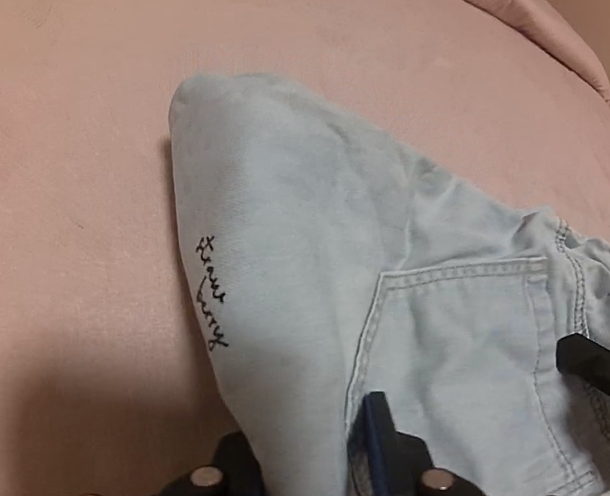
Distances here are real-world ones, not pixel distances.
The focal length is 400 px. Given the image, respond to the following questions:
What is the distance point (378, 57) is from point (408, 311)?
0.718 feet

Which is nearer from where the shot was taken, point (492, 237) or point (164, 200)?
point (164, 200)

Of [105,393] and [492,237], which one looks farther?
[492,237]

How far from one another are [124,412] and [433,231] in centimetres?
13.6

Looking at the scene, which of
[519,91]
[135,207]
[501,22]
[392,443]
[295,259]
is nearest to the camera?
[392,443]

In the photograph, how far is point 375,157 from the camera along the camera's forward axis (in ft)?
0.530

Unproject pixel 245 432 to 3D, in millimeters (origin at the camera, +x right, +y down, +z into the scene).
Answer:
(-15, 45, 89)

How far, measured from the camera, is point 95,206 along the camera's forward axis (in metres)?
0.129

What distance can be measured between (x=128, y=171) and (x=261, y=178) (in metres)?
0.061

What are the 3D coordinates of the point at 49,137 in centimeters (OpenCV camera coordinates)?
(-10.9, -5.2, 14.0)

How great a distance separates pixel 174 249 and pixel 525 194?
0.239 meters

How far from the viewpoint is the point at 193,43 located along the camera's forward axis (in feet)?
0.681

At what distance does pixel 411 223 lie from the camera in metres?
0.160

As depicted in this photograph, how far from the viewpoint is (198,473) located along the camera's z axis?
71mm

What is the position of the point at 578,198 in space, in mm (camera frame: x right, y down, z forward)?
(252, -56, 302)

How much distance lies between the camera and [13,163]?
0.416 feet

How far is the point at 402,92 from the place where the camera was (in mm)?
258

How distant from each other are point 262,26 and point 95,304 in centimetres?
21.9

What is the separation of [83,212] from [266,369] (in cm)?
8.9

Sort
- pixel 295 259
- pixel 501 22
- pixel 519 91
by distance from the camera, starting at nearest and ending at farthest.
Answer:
pixel 295 259, pixel 519 91, pixel 501 22

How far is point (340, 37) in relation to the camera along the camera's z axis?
27.4cm

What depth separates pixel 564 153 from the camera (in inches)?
13.70

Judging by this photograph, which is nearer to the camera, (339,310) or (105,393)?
(105,393)
